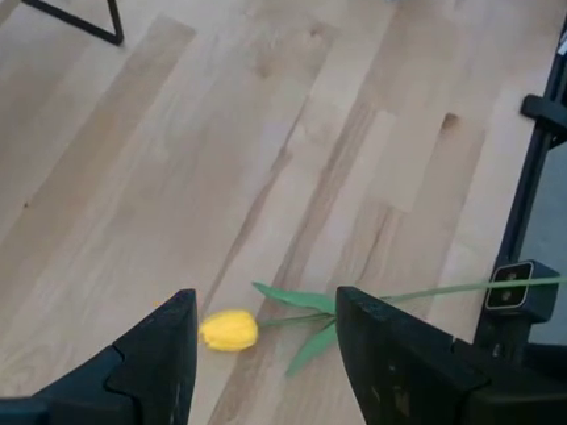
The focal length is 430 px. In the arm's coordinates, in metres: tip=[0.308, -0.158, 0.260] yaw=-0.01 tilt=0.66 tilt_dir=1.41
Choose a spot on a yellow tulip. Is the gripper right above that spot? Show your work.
Yellow tulip: at (228, 332)
Where the gripper would land: (200, 342)
Offset right in the image ≈ 0.020 m
Offset up in the image ≈ 0.006 m
Image right, in the arm's axes = (cos(yaw), sin(yaw)) = (cos(-0.01), sin(-0.01)) = (1.000, -0.010)
Image up, in the arm's axes = (-sin(yaw), cos(yaw)) = (0.010, 1.000)
Move = offset right × image right + offset up × image up = 0.020 × (1.000, -0.010) + 0.006 × (0.010, 1.000) = (0.020, 0.006) m
New position = tip + move = (0.308, -0.158) + (0.020, 0.006) = (0.328, -0.152) m
Distance to move = √(0.020² + 0.006²) = 0.021 m
Lined up (within 0.02 m)? 0.021 ≥ 0.02, so no
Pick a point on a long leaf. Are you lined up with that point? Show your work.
Long leaf: at (319, 301)
Where the gripper would land: (200, 342)
Offset right in the image ≈ 0.102 m
Offset up in the image ≈ 0.034 m
Image right, in the arm's axes = (cos(yaw), sin(yaw)) = (cos(-0.01), sin(-0.01)) = (1.000, -0.010)
Image up, in the arm's axes = (-sin(yaw), cos(yaw)) = (0.010, 1.000)
Move = offset right × image right + offset up × image up = 0.102 × (1.000, -0.010) + 0.034 × (0.010, 1.000) = (0.102, 0.033) m
New position = tip + move = (0.308, -0.158) + (0.102, 0.033) = (0.410, -0.125) m
Distance to move = √(0.102² + 0.033²) = 0.107 m
Lined up (within 0.02 m)? 0.107 ≥ 0.02, so no
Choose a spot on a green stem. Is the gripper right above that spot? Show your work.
Green stem: at (512, 283)
Where the gripper would land: (200, 342)
Offset right in the image ≈ 0.255 m
Offset up in the image ≈ 0.046 m
Image right, in the arm's axes = (cos(yaw), sin(yaw)) = (cos(-0.01), sin(-0.01)) = (1.000, -0.010)
Image up, in the arm's axes = (-sin(yaw), cos(yaw)) = (0.010, 1.000)
Move = offset right × image right + offset up × image up = 0.255 × (1.000, -0.010) + 0.046 × (0.010, 1.000) = (0.255, 0.043) m
New position = tip + move = (0.308, -0.158) + (0.255, 0.043) = (0.563, -0.115) m
Distance to move = √(0.255² + 0.043²) = 0.259 m
Lined up (within 0.02 m)? 0.259 ≥ 0.02, so no
